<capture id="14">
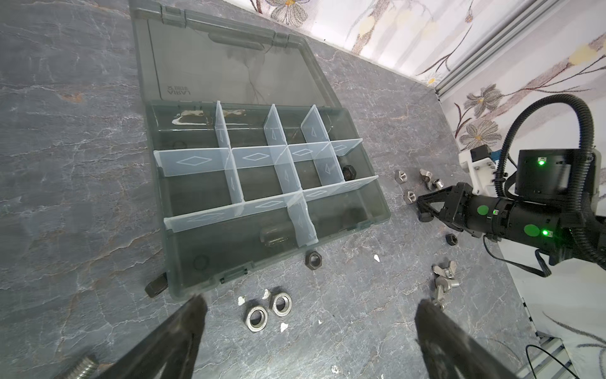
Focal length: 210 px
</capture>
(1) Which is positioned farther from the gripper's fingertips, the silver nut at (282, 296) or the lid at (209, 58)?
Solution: lid
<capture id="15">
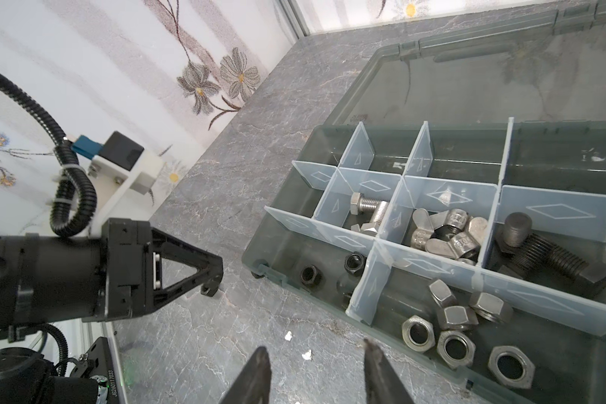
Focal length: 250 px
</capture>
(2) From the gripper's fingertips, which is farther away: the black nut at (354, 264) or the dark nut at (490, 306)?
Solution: black nut
